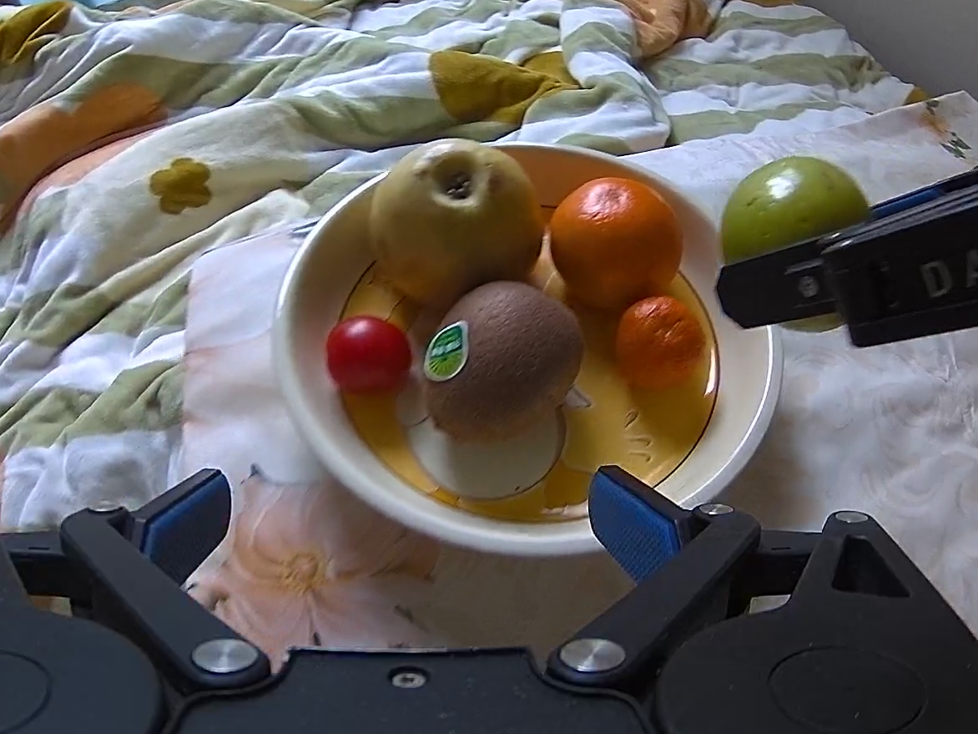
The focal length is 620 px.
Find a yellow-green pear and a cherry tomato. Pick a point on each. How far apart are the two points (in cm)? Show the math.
Yellow-green pear: at (451, 218), depth ≈ 22.5 cm
Cherry tomato: at (367, 353), depth ≈ 22.6 cm
Gap across the image ≈ 5.8 cm
Depth gap = 22.6 - 22.5 = 0.1 cm
Distance = sqrt(gap across the image^2 + depth gap^2) = sqrt(5.8^2 + 0.1^2) = 5.8 cm
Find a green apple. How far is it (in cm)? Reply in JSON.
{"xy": [787, 206], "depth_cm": 14.8}
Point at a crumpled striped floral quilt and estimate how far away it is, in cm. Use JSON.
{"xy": [73, 152], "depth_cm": 65.8}
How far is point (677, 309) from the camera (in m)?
0.215
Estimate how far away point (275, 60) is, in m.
0.738
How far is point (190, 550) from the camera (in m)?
0.116
